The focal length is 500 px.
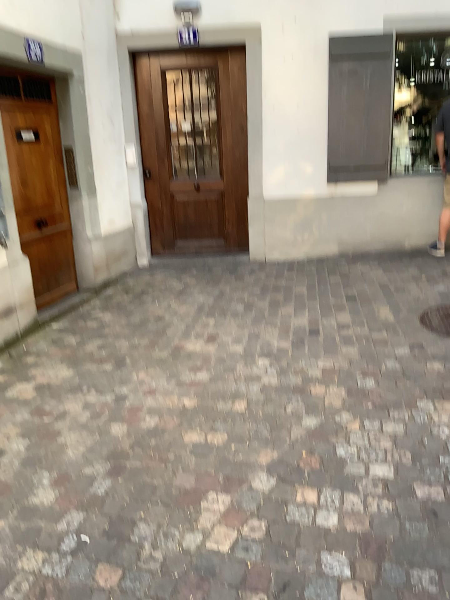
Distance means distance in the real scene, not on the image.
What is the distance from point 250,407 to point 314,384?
1.34ft

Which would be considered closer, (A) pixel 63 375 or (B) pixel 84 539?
(B) pixel 84 539

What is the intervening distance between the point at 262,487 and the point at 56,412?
49.4 inches

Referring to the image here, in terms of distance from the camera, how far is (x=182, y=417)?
257 centimetres

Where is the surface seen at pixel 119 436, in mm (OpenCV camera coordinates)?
(-519, 671, 2445)

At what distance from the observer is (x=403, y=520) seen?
1843 millimetres

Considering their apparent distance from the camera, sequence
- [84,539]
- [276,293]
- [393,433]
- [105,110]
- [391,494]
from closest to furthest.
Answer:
[84,539], [391,494], [393,433], [276,293], [105,110]

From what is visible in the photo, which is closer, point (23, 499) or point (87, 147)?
point (23, 499)

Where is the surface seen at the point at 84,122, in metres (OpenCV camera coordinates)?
(-1.28, -1.59, 4.52)

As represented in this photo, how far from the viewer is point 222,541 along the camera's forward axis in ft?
5.91

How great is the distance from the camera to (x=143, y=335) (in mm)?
3650

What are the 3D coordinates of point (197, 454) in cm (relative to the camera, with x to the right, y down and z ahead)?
(-13, 71, 227)

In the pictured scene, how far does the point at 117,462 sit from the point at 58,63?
342cm

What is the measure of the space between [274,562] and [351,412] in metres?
0.98

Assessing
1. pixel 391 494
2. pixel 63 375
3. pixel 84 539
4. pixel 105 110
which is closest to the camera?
pixel 84 539

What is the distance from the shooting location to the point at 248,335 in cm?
351

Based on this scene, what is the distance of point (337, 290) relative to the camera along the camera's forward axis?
4.21 metres

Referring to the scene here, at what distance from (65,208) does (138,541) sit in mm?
3451

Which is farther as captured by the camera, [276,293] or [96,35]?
[96,35]

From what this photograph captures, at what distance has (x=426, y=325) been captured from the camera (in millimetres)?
3342

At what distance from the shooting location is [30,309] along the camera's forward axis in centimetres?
388

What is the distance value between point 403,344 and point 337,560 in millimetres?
1726

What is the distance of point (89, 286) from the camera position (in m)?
4.83
